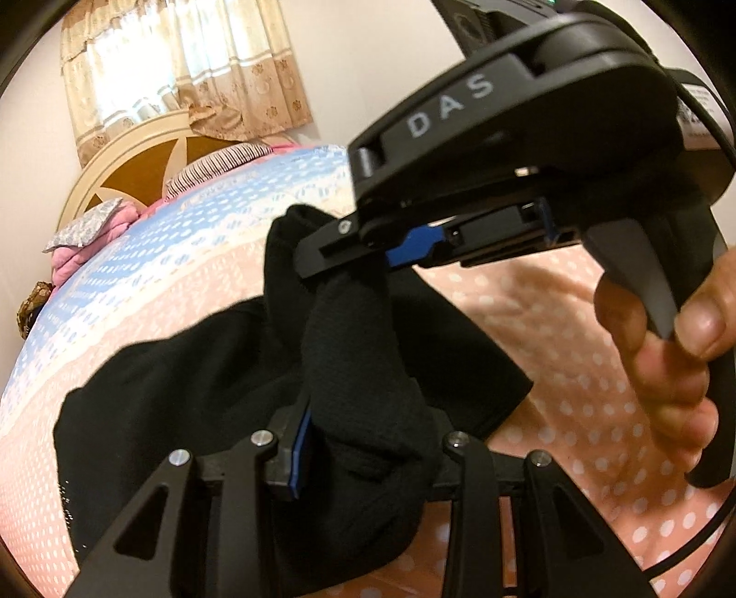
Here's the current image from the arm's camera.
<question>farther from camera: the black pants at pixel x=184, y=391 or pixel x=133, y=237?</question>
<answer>That's pixel x=133, y=237.</answer>
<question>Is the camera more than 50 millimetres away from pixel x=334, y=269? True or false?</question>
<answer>True.</answer>
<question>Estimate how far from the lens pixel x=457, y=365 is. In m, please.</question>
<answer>The camera is 0.128 metres from pixel x=457, y=365.</answer>
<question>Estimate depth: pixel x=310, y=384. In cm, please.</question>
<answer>I'd estimate 9.2 centimetres.</answer>
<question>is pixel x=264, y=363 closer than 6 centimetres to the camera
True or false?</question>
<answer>False.</answer>
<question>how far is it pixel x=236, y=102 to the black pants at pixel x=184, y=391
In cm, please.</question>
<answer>Somewhere around 187.2 centimetres.</answer>
